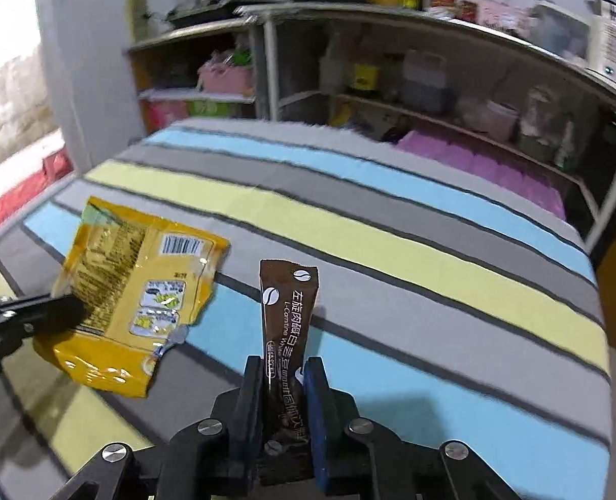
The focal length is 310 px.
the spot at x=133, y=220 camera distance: 6.8 inches
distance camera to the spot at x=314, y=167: 11.4 inches
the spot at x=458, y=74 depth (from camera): 34.8 inches
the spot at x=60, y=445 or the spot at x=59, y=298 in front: The spot at x=60, y=445
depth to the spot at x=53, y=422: 4.1 inches
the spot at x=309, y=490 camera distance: 3.9 inches
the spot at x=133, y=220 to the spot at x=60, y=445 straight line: 5.5 inches
